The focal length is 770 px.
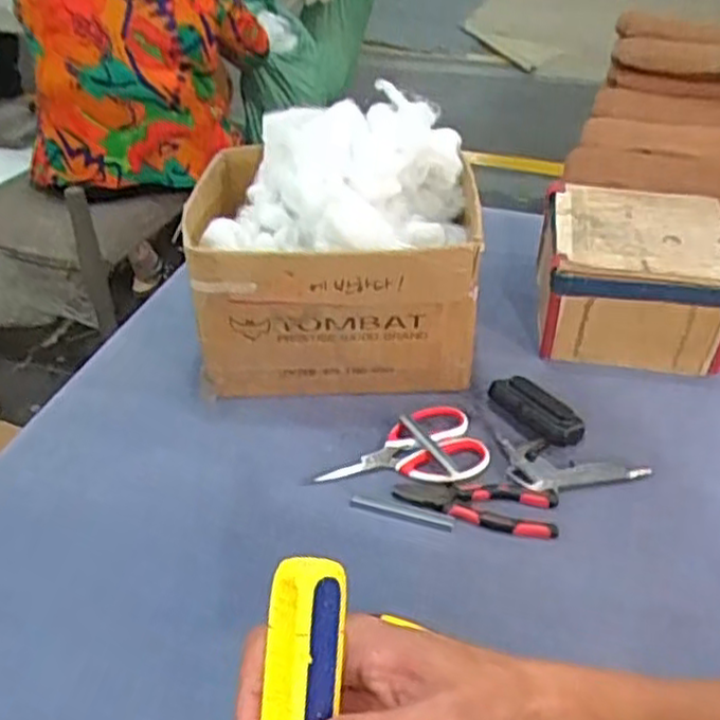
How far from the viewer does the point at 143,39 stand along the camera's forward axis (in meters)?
1.743

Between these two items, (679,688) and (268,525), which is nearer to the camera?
(679,688)

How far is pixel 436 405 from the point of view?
86.3 cm

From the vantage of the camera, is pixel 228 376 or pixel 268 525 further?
pixel 228 376

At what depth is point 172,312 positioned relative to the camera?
1043 millimetres

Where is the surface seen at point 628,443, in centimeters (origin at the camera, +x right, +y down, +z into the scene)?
(28.0, 8.7, 80.5)

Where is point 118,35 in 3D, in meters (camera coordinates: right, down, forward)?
(-0.539, -0.723, 1.718)

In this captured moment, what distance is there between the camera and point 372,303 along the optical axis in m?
0.785

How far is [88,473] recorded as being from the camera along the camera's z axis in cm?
78.8

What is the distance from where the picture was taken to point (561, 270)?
0.846 m

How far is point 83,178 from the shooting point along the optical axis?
188.7cm

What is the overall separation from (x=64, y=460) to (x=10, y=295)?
149.8cm

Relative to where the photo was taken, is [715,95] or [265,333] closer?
[265,333]

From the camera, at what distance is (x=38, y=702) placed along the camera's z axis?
584 millimetres

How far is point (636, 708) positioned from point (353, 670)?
4.64 inches

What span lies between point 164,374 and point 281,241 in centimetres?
23.7

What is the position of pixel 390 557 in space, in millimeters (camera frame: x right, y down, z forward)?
(27, 179, 700)

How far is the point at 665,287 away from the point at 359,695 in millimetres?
638

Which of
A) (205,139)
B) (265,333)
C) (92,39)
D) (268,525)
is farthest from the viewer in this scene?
(205,139)

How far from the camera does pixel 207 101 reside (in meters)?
1.879

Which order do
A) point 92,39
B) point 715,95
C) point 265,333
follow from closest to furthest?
point 265,333 → point 92,39 → point 715,95

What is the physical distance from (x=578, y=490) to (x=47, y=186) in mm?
1667

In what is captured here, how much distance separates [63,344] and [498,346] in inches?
66.40
